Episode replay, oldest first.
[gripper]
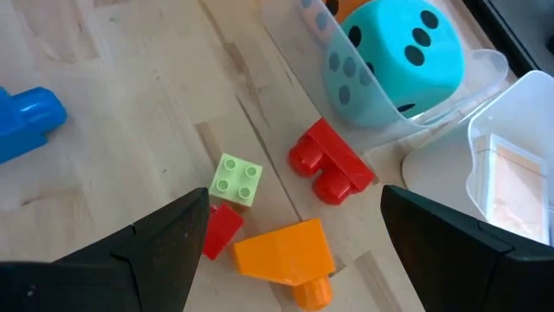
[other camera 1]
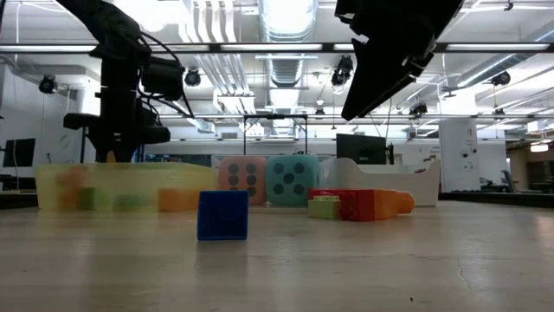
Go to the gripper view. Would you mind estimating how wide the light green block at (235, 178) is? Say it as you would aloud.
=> Thirty-one millimetres
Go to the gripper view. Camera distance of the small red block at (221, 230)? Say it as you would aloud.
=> One hundred seventy-seven millimetres
